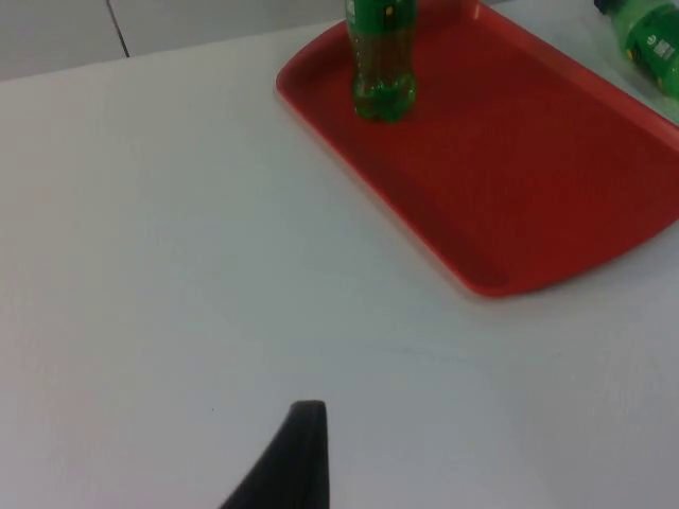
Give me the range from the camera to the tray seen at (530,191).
around 54.8 cm
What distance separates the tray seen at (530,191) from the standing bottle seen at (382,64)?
around 16.9 cm
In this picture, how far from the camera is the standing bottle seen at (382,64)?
around 56.8 cm
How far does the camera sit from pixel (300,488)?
around 8.5 cm
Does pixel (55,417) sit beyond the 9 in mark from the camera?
yep
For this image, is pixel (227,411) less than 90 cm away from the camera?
yep
